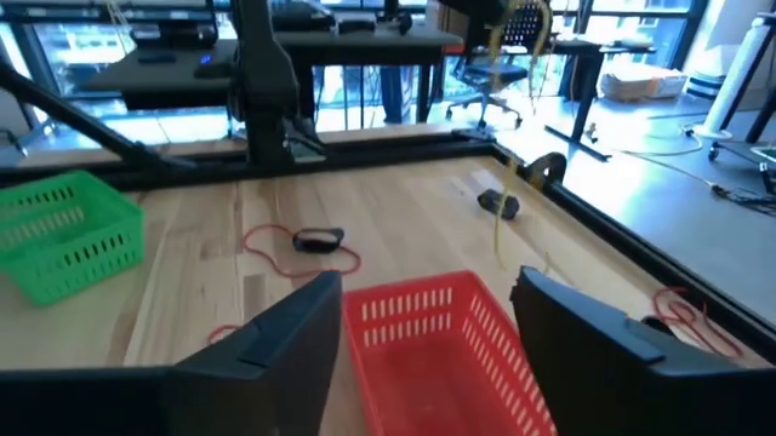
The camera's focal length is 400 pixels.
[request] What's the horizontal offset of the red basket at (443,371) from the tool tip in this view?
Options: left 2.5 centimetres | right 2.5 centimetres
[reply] right 2.5 centimetres
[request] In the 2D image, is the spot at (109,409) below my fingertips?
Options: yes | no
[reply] yes
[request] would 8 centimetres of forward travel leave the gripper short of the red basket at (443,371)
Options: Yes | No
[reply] Yes
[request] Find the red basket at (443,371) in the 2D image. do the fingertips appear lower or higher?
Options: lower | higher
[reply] higher
